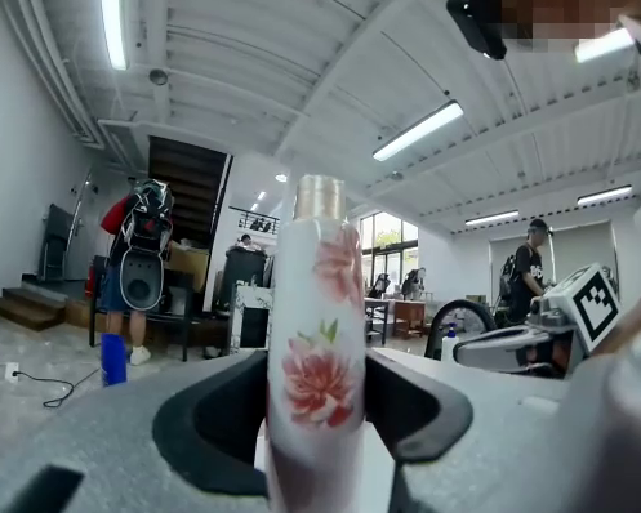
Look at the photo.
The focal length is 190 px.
(1) How far does point 227,236 lie from the point of view of this shot (m)? Roughly is fine. Digits only.
Solution: 3.6
(2) is point 257,340 further away than 4m from cam
Solution: No
(3) For this image, is the camera closer to point 179,146 or not, when compared with point 270,110?
Solution: No
(4) What distance separates point 142,321 from the camera (m)? Roughly is fine. Digits only.
Solution: 1.2
(5) camera to point 432,197 distance pls
Give it in m. Roughly is fine. Digits only.
Solution: 3.8
